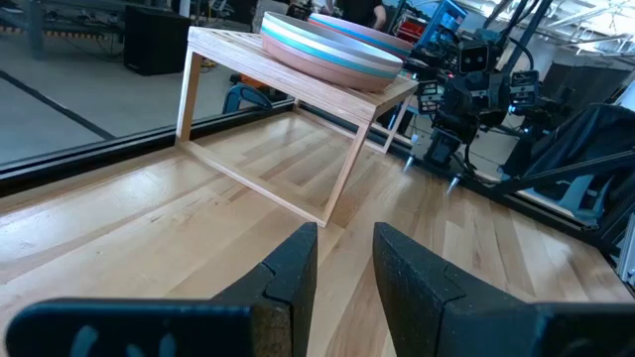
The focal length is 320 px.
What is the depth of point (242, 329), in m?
0.035
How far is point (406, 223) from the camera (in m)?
0.497
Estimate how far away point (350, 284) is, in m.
0.343
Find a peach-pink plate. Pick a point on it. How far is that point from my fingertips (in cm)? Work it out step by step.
Where the fingertips would meet: pixel (349, 237), depth ≈ 11.0 cm
Peach-pink plate: pixel (310, 48), depth ≈ 33.6 cm
Ahead = object depth - fingertip depth = 33.6 - 11.0 = 22.6 cm
Right of the fingertips ≈ -2.0 cm
Down from the fingertips ≈ -15.8 cm
Total distance = sqrt(ahead^2 + right^2 + down^2) = sqrt(22.6^2 + (-2.0)^2 + (-15.8)^2) = 27.6 cm
